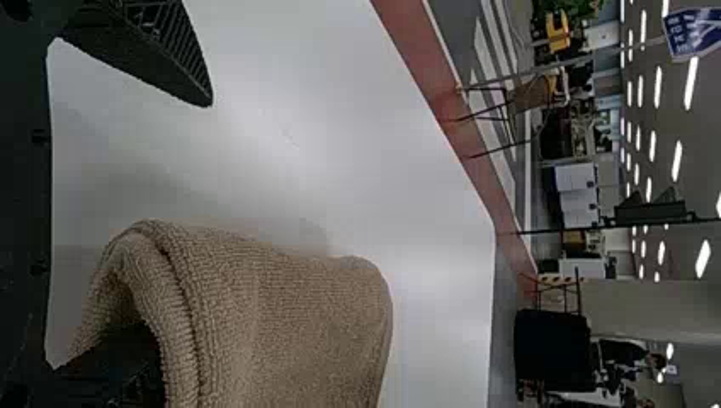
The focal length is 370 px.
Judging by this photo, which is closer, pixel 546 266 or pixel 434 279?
pixel 434 279

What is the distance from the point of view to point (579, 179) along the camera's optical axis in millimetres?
6836

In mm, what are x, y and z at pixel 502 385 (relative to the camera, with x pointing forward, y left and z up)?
(3706, -1437, -1854)

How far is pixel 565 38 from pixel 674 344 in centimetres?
546.3

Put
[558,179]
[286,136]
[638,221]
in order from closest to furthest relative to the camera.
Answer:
[286,136]
[638,221]
[558,179]

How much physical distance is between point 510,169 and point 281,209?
16.658 ft

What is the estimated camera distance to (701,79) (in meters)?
5.287

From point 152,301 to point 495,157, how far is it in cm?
451.0

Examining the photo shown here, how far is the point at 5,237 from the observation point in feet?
0.263

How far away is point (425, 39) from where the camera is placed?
112.69 inches

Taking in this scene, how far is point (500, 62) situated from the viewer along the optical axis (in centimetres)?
476.4

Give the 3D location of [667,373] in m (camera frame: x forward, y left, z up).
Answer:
(4.773, -4.012, -2.237)

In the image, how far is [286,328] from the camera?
191mm

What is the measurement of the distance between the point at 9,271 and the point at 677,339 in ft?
20.710

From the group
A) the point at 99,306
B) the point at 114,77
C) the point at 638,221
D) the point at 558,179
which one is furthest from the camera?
the point at 558,179

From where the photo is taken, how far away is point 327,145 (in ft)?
1.022

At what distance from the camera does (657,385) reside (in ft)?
15.090

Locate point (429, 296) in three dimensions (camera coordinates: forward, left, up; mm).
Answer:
(463, -86, -119)

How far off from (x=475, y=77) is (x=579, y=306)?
3.419m

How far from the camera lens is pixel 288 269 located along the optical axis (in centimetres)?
20.2

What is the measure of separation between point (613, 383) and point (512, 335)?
1199 mm

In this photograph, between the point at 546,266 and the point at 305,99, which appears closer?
the point at 305,99

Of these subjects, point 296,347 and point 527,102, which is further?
point 527,102
